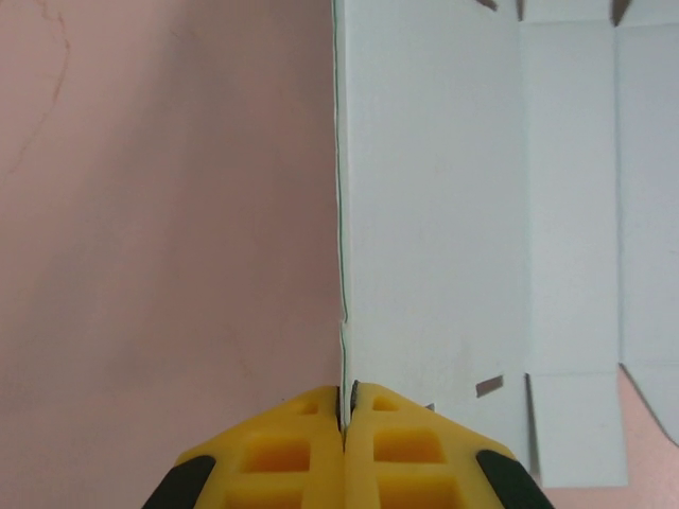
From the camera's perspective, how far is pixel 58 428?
20.9 cm

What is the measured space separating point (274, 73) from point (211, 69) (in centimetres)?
3.7

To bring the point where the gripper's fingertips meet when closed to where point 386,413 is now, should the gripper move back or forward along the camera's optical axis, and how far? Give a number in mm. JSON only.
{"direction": "back", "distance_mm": 17}

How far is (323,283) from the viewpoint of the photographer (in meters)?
0.200

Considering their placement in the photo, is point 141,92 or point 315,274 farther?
point 141,92

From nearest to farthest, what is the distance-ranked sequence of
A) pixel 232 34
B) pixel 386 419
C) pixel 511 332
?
pixel 386 419 < pixel 511 332 < pixel 232 34

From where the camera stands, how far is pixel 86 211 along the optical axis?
22.6 centimetres

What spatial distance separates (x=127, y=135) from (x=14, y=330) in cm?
12.2

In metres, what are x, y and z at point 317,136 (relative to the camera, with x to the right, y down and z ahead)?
(-0.011, -0.060, 0.212)

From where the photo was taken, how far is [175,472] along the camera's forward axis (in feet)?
0.193

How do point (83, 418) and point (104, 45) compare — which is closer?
point (83, 418)

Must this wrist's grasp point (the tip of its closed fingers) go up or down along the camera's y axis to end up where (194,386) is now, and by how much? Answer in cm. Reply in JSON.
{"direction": "down", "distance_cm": 3.0}

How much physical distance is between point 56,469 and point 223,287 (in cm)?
12.3

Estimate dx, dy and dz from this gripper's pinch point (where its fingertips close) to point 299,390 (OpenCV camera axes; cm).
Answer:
(-2.0, 2.9, 10.0)

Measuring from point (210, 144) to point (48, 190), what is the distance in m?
0.099

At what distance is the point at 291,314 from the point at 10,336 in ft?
0.512

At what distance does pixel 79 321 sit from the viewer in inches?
8.53

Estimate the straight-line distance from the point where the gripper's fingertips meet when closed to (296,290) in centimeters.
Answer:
11.2

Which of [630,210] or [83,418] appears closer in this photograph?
[630,210]

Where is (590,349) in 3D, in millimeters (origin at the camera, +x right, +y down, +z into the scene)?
(106, 40, 175)

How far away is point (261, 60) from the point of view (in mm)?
224

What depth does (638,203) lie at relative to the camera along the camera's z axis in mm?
177

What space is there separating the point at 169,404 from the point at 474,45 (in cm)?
21.9

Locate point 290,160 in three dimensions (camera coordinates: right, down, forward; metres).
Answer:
(-0.025, -0.048, 0.213)

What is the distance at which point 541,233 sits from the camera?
182 millimetres

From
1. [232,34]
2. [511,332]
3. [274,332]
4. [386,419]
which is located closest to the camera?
[386,419]

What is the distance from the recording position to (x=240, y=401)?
0.647 feet
